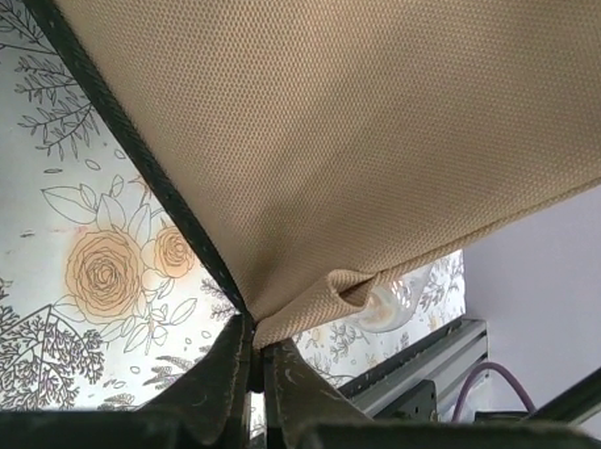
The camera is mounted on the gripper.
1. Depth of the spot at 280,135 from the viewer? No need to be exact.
Maybe 13 cm.
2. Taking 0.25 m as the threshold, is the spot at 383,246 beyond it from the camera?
nope
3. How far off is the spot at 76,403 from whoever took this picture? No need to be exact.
Its depth is about 20 cm.
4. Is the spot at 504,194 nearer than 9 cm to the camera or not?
nope
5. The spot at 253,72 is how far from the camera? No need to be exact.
The camera is 12 cm from the spot at 253,72.
